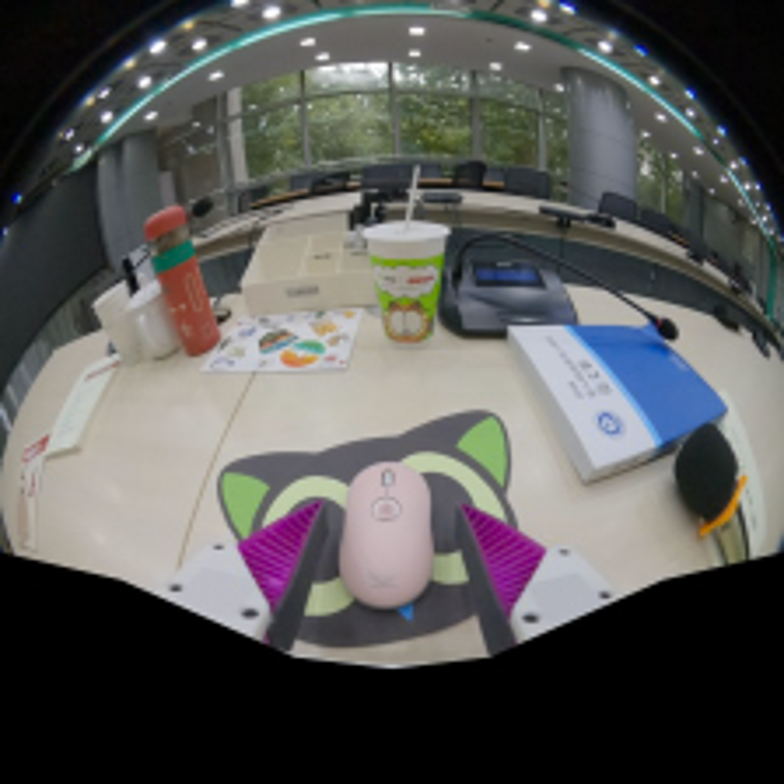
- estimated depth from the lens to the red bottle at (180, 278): 30.9 centimeters
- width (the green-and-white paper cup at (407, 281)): 6.5 centimeters
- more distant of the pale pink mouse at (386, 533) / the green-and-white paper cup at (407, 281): The green-and-white paper cup
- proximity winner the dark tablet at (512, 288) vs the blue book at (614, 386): The blue book
